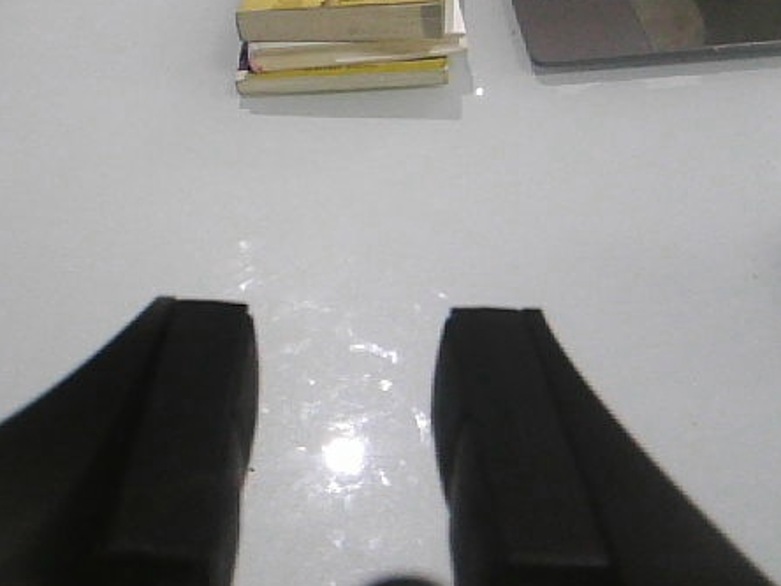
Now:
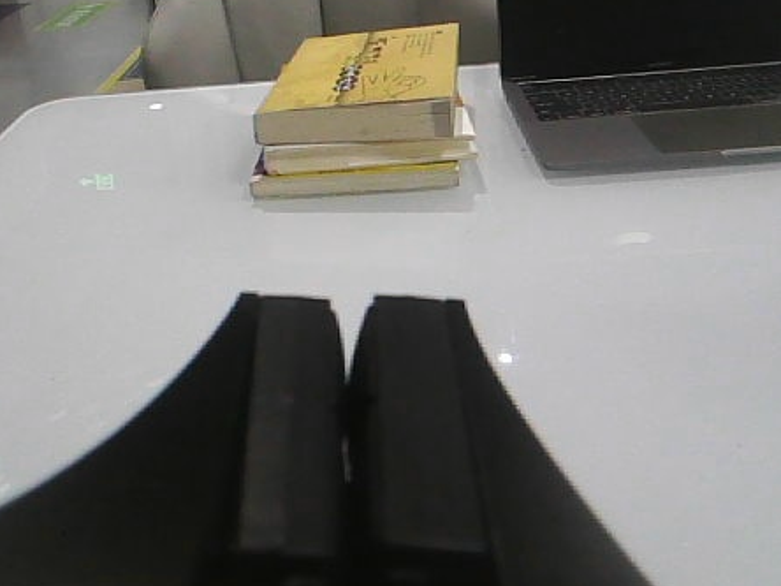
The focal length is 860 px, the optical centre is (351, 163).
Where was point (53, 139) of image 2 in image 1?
out of view
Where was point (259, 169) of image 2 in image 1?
[244, 63]
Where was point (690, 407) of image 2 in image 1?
[654, 376]
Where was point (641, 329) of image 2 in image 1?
[616, 281]
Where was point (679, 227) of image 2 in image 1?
[663, 148]
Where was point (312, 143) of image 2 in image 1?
[298, 41]
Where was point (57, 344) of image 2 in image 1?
[62, 285]
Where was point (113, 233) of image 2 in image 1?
[101, 137]
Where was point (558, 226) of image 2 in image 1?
[544, 142]
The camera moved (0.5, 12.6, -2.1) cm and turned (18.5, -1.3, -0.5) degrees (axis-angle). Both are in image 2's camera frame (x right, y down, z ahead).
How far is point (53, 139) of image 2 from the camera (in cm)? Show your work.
In image 1: out of view, so can't triangulate
Depth by eye ≈ 80.1 cm
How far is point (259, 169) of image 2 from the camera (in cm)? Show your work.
In image 1: (244, 63)
Lens distortion: small
Without the rotation = (244, 63) rotated by (-18.5, 1.3, 0.5) degrees = (262, 343)
Shift in y = 343 − 169 = 174 px
Pixels from centre = 343 − 163 = 180 px
Depth = (focal length × move down − pixels from centre × move ahead) / shift = (860 × 12.6 − 180 × (-2.1)) / 174 = (10836 − (-378)) / 174 = 11214 / 174 = 64.4 cm
